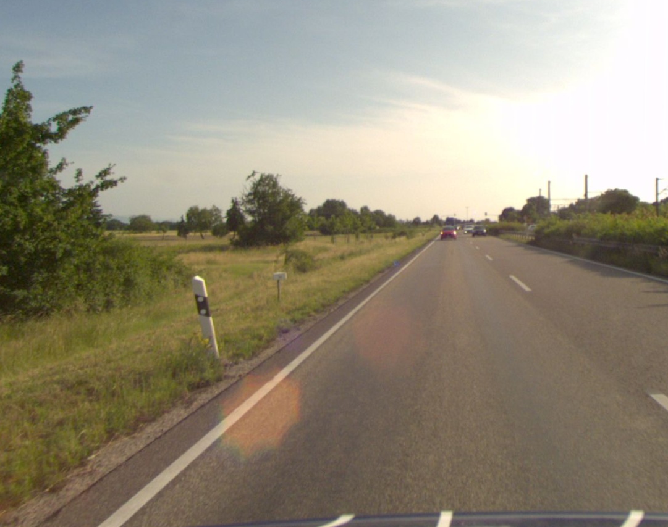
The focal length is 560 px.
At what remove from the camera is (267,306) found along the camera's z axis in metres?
13.2

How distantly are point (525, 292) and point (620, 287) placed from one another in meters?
2.44

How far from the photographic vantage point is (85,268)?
18.4 m

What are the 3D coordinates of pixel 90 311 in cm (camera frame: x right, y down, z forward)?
(-632, 127, 1726)

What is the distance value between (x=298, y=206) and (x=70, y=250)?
1636 inches

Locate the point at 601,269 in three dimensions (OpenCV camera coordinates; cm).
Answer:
(912, 26, 1758)

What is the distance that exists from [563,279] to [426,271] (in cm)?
583

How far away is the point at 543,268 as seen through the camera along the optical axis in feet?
62.6

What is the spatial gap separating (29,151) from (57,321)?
4.23 meters

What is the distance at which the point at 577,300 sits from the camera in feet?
36.9

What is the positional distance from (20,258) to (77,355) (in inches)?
139

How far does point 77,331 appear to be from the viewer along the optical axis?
620 inches

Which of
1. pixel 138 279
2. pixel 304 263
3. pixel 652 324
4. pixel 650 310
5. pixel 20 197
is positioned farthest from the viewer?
pixel 304 263

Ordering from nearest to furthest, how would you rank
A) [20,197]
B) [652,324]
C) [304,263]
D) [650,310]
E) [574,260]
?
[652,324] < [650,310] < [20,197] < [574,260] < [304,263]

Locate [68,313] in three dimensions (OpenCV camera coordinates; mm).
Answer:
(-6359, 1212, 15981)

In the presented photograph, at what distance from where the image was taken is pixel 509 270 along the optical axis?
1892 cm

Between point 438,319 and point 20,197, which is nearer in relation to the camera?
point 438,319

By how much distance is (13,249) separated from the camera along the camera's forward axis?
14287mm

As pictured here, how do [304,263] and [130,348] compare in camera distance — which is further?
[304,263]

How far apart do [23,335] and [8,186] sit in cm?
346

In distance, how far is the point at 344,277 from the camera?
19.4 meters

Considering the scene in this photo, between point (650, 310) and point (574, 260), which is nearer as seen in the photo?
point (650, 310)

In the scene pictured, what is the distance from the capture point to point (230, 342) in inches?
358
